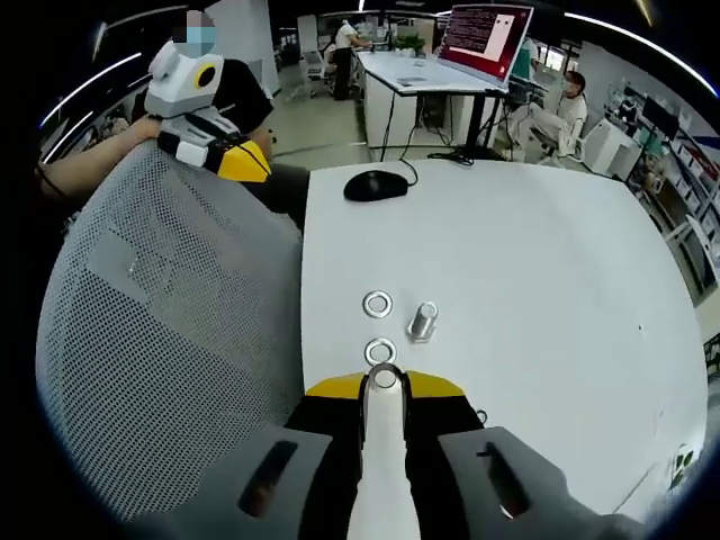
Of the white table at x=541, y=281 and the short threaded stud, the shallower in depth is the short threaded stud.
The estimate for the length of the black mouse is 106 mm.
From the white table to the short threaded stud at x=423, y=320 it is 228 mm.
